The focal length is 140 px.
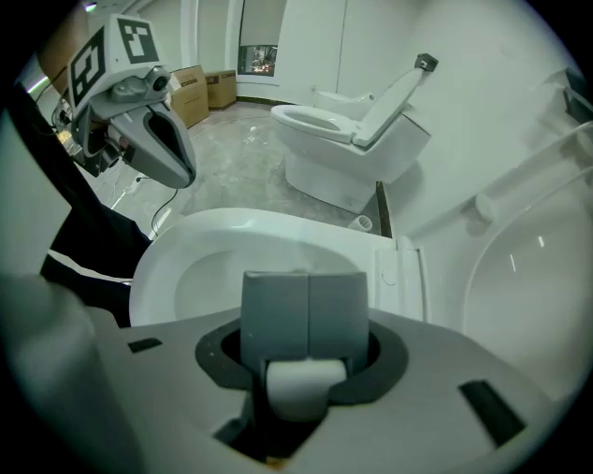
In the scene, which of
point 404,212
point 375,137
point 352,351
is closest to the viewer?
point 352,351

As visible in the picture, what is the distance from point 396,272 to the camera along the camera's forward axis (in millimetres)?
222

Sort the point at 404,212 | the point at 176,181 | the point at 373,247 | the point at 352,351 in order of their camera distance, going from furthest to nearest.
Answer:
1. the point at 404,212
2. the point at 373,247
3. the point at 176,181
4. the point at 352,351

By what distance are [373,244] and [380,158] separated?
1.574 feet

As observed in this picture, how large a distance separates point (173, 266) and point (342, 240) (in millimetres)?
321

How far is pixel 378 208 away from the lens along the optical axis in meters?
0.953

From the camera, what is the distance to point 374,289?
0.734ft

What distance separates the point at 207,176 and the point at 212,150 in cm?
34.4

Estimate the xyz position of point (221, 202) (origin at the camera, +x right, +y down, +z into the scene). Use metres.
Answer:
(-0.440, -0.200, 0.756)

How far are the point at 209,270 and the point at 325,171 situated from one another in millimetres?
715

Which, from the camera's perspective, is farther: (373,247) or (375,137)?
(375,137)

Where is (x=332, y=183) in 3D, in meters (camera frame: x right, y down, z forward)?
(0.210, -0.312, 0.779)

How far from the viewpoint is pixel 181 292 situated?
234 mm

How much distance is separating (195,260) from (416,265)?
43.4 centimetres

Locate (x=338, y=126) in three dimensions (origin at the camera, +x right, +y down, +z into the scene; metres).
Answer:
(0.215, -0.576, 0.603)

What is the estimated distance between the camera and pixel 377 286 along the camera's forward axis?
8.69 inches

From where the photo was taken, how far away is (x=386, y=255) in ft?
0.786

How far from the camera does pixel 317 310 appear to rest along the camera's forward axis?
2.28 inches

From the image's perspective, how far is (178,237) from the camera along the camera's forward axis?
0.204 m

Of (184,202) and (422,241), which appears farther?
(184,202)

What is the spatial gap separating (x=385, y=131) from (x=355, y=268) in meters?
0.564

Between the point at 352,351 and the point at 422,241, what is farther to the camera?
the point at 422,241

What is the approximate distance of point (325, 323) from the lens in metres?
0.057
